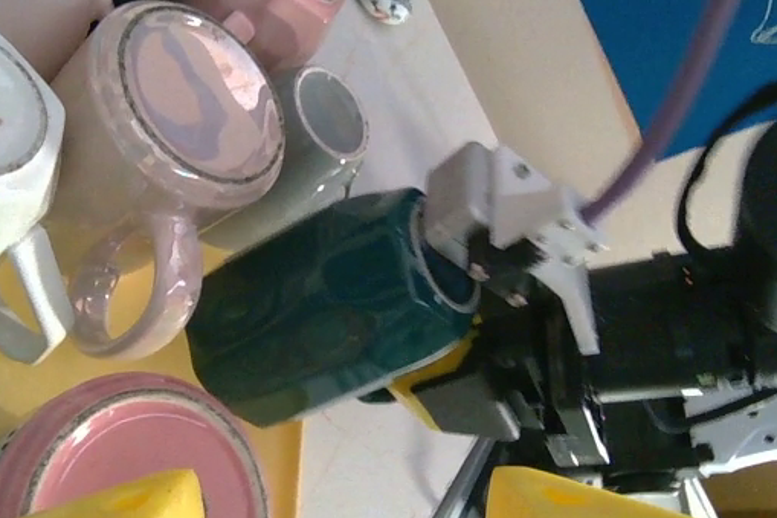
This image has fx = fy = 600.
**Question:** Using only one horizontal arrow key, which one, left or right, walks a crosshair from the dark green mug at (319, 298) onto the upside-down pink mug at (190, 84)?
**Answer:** left

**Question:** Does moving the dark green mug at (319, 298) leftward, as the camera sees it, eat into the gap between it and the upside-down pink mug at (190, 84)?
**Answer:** yes

